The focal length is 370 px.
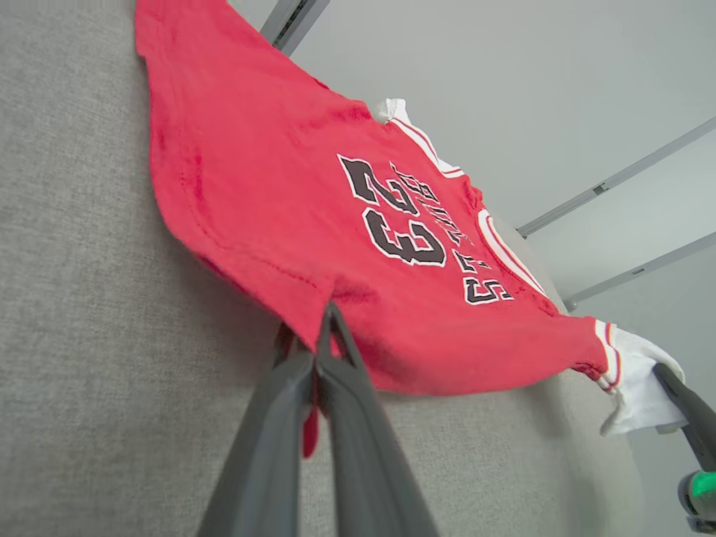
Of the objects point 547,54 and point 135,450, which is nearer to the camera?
point 135,450

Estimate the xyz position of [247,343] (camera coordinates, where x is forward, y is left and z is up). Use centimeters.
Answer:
(14.2, 4.4, -2.9)

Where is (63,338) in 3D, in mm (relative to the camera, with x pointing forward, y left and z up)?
(98, 85, -21)

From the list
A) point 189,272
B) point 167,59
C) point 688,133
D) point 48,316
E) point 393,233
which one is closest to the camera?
point 48,316

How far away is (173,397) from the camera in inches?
4.49

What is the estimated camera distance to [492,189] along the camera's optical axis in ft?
3.560

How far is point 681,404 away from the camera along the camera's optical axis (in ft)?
0.897

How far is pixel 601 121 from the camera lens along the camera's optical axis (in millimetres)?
922

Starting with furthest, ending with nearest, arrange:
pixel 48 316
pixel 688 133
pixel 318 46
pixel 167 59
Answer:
pixel 688 133 → pixel 318 46 → pixel 167 59 → pixel 48 316

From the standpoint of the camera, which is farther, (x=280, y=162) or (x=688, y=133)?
(x=688, y=133)

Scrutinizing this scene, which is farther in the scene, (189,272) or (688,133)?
(688,133)

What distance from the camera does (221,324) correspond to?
5.42 inches

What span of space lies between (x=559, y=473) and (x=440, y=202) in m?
0.252

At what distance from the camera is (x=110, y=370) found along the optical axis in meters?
0.104

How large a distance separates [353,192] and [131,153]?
0.146 meters

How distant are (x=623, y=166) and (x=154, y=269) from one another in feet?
4.320

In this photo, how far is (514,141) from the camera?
3.044 ft

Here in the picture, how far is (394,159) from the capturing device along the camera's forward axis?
1.171ft

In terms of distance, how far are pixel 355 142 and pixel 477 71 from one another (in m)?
0.562

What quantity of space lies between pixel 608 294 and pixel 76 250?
1.425 meters

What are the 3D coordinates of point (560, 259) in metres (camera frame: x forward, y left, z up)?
(1.538, -0.801, 0.037)

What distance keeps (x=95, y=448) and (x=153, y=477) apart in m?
0.019

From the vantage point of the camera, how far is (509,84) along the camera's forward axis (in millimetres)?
775
